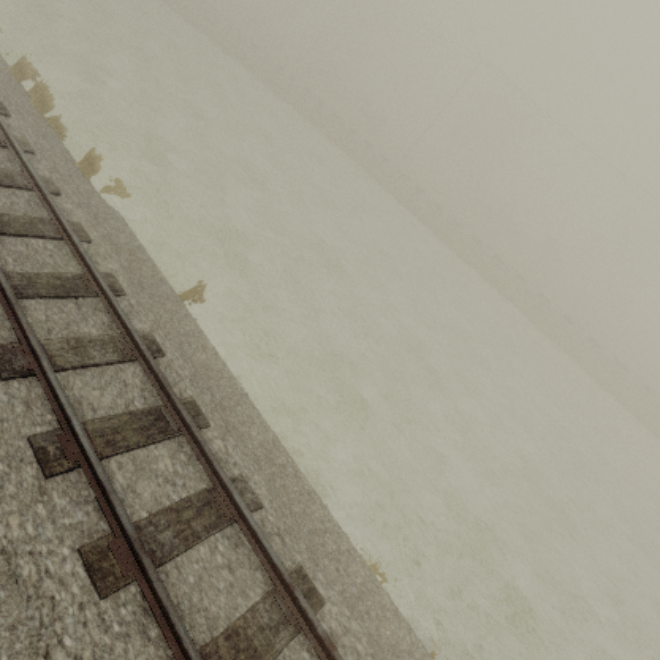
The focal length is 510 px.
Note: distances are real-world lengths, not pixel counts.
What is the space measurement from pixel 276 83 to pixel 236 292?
31.7 m

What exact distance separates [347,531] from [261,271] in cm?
834

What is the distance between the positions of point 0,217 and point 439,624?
33.6 ft

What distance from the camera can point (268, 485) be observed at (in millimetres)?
7807

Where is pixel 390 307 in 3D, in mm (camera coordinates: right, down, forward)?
(2302, -982, 19939)

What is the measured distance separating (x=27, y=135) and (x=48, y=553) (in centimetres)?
908

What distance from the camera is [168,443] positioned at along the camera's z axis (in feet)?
23.1

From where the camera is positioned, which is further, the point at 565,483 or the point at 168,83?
the point at 168,83

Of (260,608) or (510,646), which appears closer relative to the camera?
(260,608)

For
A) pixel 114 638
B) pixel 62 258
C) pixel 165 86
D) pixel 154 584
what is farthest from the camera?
pixel 165 86

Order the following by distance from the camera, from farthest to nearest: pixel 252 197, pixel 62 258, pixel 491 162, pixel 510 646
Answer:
pixel 491 162 > pixel 252 197 > pixel 510 646 > pixel 62 258

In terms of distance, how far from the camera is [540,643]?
1090 cm

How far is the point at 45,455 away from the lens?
5.75 metres

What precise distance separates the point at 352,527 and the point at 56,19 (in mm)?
24566

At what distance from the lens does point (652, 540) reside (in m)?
18.2

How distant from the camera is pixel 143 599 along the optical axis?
5.47 m

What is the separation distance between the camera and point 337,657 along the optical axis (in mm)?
6188

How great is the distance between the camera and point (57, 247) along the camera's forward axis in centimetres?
840

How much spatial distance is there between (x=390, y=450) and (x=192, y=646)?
803 centimetres

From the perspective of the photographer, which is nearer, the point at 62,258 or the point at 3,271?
the point at 3,271

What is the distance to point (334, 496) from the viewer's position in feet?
33.9
